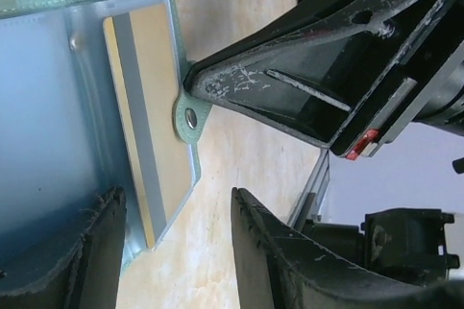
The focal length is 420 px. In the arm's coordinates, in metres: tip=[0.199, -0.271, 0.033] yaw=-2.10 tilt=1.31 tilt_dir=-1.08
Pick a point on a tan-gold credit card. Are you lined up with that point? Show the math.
Tan-gold credit card: at (139, 37)
Spot straight below the gripper: (140, 194)
Gap right in the picture ≈ -0.007 m
Gap up in the picture ≈ 0.057 m
Picture right, in the arm's axes = (cos(yaw), sin(yaw)) = (cos(-2.10), sin(-2.10)) = (-0.505, -0.863)
Picture up, in the arm's axes = (-sin(yaw), cos(yaw)) = (0.863, -0.505)
Move = gap right · picture right + gap up · picture up = -0.007 · (-0.505, -0.863) + 0.057 · (0.863, -0.505) = (0.053, -0.023) m
Goal = tip + move = (0.199, -0.271) + (0.053, -0.023) = (0.252, -0.294) m
Length of the move = √(0.053² + (-0.023)²) = 0.058 m
Lined up (within 0.02 m)? 0.058 ≥ 0.02, so no
